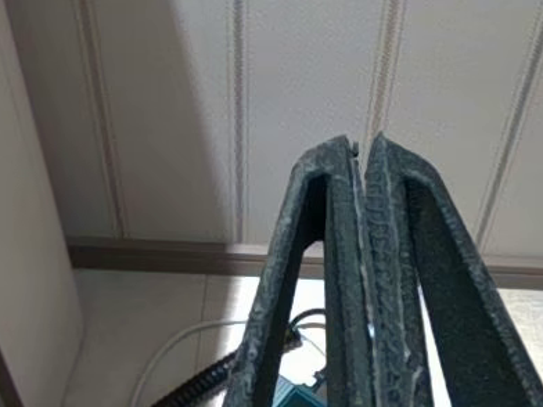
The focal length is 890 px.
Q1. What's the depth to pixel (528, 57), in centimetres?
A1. 70.7 cm.

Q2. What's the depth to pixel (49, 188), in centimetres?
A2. 79.7 cm.

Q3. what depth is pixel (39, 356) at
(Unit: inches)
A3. 30.1 in.

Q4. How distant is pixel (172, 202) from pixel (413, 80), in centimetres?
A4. 27.6 cm.

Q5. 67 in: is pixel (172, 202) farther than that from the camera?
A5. No.

